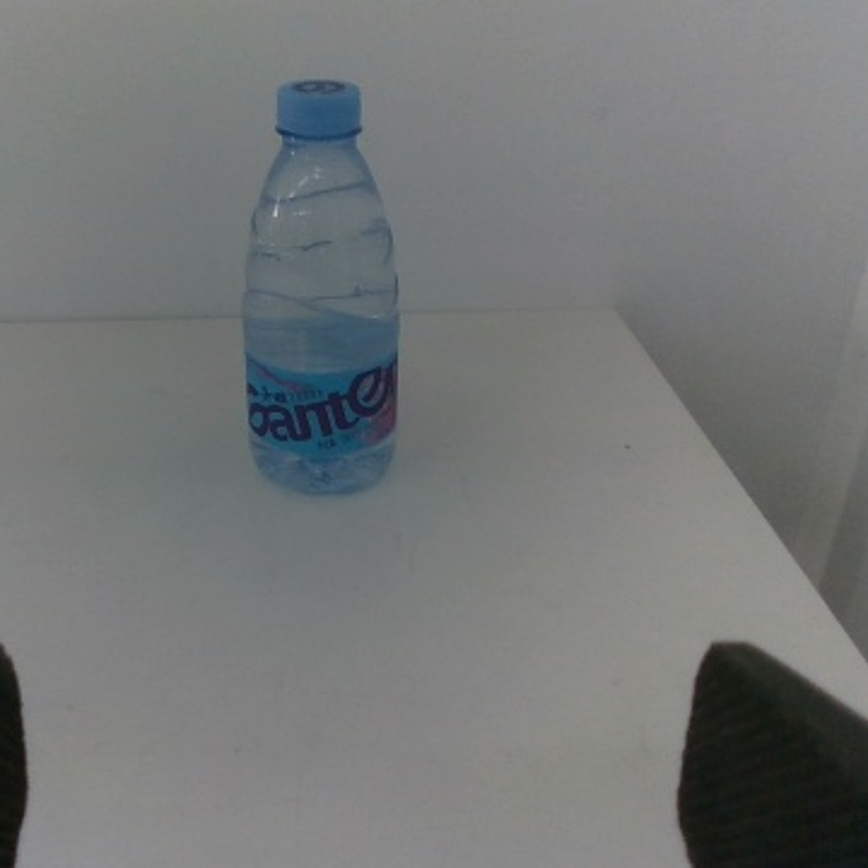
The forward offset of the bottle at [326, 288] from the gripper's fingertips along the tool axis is 31.1 cm.
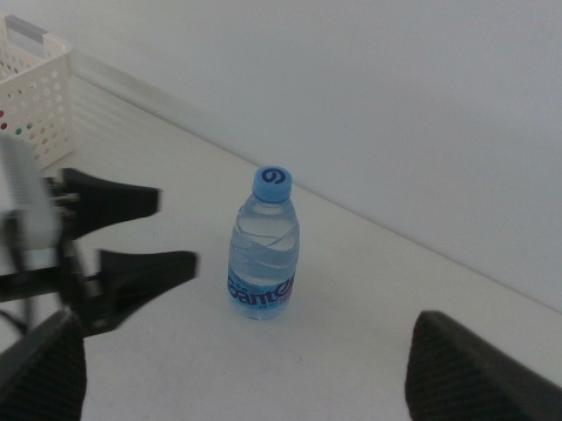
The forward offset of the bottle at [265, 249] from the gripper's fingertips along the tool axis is 31.0 cm.
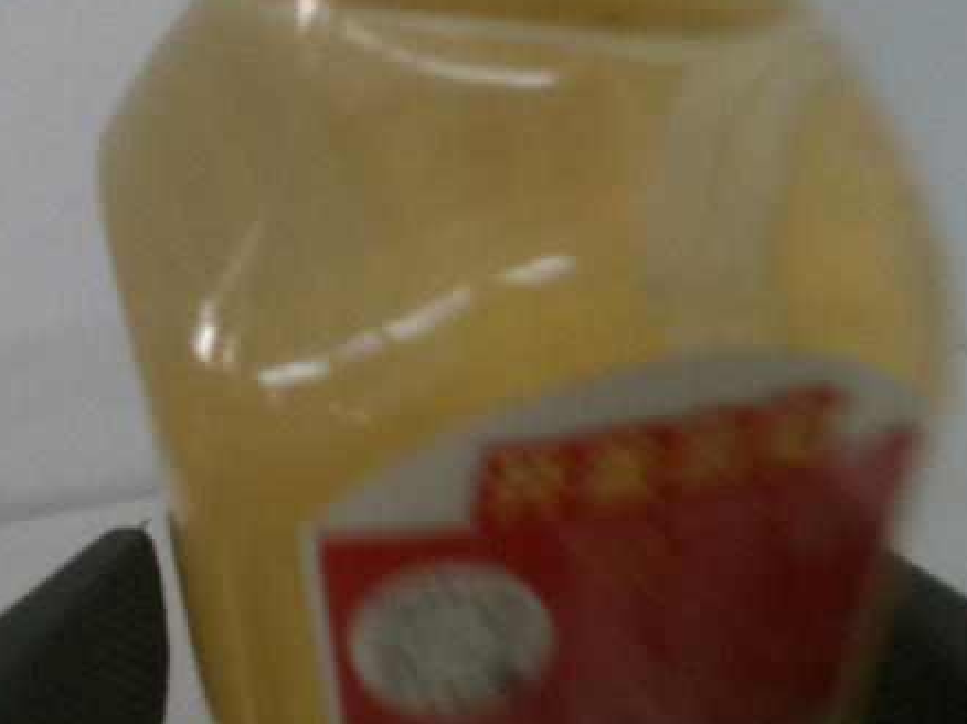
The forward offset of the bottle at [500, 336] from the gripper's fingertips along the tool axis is 14.6 cm.
